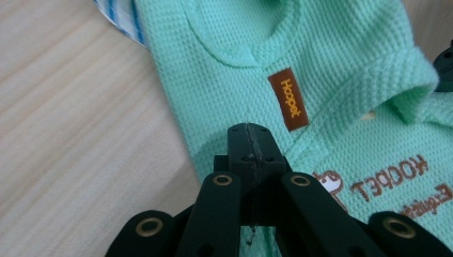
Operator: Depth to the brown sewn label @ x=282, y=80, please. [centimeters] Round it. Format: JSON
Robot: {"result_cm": 13}
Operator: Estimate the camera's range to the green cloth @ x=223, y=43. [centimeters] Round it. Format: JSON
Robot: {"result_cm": 13}
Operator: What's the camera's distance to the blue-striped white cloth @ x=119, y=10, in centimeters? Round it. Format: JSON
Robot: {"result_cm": 14}
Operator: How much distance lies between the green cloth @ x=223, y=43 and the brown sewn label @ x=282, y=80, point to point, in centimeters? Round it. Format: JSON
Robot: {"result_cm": 4}
